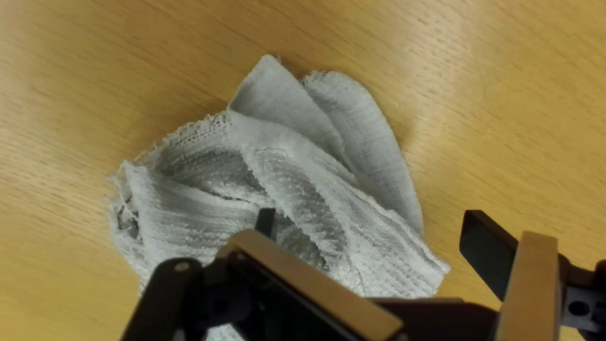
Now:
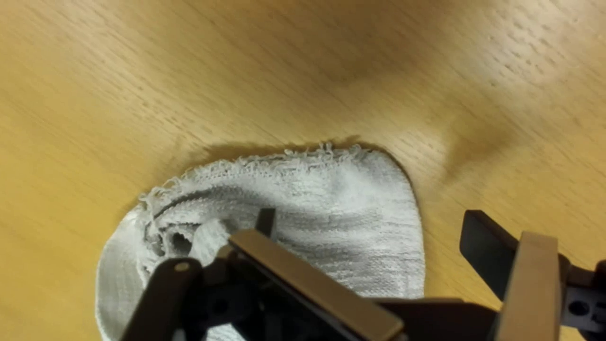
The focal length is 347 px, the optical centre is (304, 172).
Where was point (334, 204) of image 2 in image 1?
hidden
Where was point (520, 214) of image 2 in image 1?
hidden
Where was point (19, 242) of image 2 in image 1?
out of view
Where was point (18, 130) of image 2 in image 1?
[13, 312]
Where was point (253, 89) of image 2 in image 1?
hidden
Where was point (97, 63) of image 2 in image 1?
[98, 248]
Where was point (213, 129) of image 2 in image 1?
hidden
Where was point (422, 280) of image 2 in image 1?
out of view
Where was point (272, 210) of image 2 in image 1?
on the gripper
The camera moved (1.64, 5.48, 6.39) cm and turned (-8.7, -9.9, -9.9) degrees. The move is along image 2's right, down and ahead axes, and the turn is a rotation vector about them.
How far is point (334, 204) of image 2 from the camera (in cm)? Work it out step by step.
Match in image 1: hidden, so can't triangulate
Depth by eye ≈ 20.1 cm
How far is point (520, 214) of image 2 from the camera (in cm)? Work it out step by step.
Match in image 1: hidden, so can't triangulate
Depth by eye ≈ 18.4 cm
